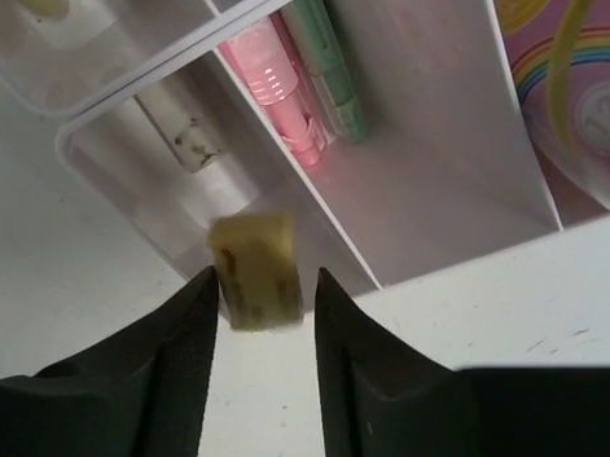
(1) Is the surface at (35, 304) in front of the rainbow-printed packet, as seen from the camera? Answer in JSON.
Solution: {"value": false}
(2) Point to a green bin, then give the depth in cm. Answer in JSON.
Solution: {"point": null, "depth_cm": null}
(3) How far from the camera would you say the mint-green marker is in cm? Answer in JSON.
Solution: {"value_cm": 19.7}
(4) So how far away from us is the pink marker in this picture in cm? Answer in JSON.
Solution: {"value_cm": 19.5}
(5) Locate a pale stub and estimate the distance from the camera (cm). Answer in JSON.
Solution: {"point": [180, 128], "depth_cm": 19.6}
